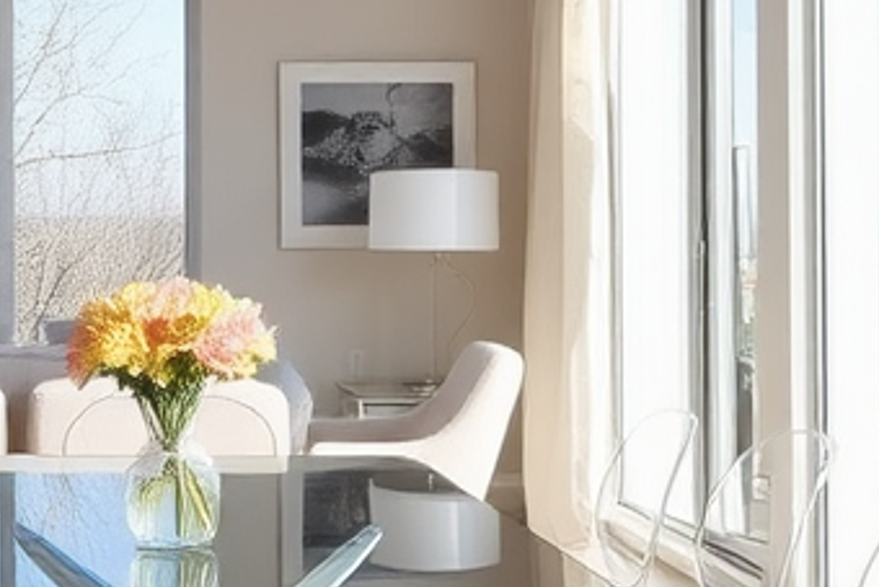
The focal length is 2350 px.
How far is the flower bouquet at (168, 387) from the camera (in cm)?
308.4
